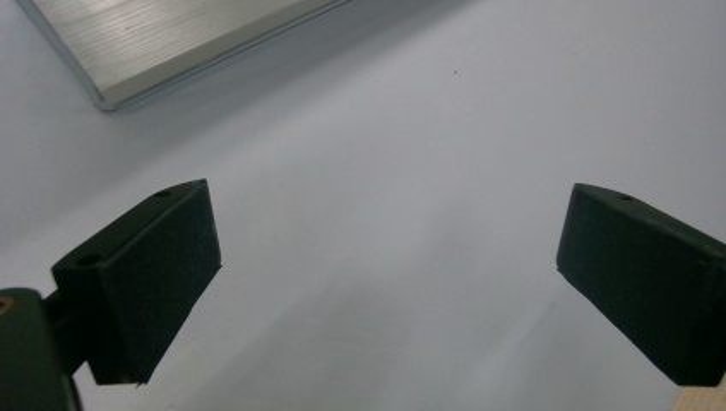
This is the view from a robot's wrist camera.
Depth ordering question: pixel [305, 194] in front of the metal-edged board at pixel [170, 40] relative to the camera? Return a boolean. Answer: true
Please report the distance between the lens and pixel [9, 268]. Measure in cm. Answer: ~14 centimetres
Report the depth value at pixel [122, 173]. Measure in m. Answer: ~0.17 metres
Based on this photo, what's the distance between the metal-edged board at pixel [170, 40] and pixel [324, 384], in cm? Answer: ~19 centimetres
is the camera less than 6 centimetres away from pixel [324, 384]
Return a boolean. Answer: false
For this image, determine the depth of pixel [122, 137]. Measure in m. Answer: ~0.18 metres
